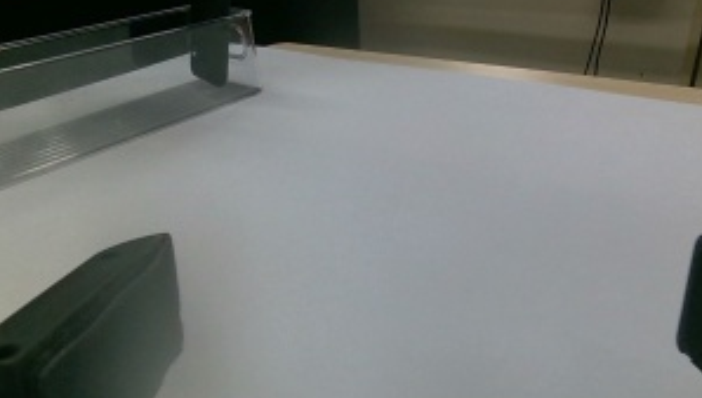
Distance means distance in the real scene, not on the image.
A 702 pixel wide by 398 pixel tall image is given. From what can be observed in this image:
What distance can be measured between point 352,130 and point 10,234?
22.8 centimetres

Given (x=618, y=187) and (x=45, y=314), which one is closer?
(x=45, y=314)

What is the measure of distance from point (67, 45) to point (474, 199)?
14.21 inches

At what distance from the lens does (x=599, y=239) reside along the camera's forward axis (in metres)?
0.240

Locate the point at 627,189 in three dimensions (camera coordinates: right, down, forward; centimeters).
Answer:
(15.5, -0.5, 27.7)

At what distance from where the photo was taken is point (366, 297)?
22.3 cm

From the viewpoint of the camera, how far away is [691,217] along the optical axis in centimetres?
24.7

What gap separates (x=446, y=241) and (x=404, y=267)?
29 millimetres

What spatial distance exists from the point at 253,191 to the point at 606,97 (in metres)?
0.285

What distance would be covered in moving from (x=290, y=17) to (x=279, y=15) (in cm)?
4.3

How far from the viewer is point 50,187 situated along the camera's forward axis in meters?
0.354

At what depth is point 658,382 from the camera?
0.167m

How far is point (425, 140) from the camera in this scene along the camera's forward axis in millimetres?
363

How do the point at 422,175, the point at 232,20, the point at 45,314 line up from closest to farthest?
1. the point at 45,314
2. the point at 422,175
3. the point at 232,20

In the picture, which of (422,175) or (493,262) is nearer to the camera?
(493,262)

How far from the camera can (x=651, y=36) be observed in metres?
1.308

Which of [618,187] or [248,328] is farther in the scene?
[618,187]

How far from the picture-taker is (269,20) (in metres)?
1.316

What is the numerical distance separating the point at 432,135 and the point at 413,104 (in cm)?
6.8

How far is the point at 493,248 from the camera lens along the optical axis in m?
0.244

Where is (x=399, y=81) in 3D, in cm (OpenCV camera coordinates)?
(4.7, -11.2, 48.8)

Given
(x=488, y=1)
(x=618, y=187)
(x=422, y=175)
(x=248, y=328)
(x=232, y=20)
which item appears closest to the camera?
(x=248, y=328)

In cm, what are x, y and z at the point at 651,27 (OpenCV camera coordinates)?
(78.2, -44.8, 129.7)
